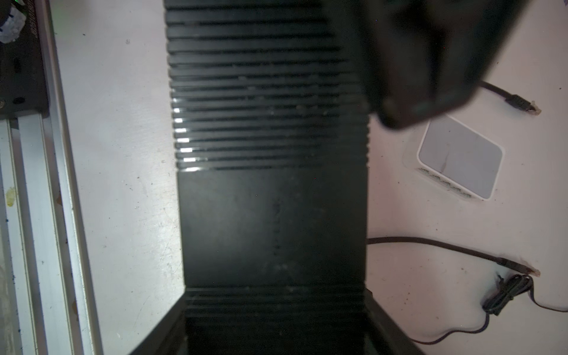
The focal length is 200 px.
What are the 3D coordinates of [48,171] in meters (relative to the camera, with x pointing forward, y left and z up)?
(0.206, 0.232, 0.006)

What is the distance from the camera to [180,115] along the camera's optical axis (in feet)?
0.210

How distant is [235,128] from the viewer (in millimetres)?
65

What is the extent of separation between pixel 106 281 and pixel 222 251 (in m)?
0.215

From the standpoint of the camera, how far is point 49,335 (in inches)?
7.51

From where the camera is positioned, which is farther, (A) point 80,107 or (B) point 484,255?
(B) point 484,255

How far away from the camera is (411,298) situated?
0.231 metres

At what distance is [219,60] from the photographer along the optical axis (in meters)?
0.063

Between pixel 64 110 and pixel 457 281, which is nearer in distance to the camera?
pixel 64 110

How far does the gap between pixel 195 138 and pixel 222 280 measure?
4.6cm

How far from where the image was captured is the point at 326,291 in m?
0.069

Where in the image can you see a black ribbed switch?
(270, 184)

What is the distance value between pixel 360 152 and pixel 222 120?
4.6 centimetres

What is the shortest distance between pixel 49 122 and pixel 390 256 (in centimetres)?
40.2

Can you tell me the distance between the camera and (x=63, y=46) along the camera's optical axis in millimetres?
220

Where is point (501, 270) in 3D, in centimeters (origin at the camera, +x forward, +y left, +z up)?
(24.7, -28.5, -10.9)

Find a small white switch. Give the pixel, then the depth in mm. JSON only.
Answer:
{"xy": [461, 160], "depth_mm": 231}

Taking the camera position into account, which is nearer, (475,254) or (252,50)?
(252,50)

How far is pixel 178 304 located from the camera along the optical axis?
0.233 feet
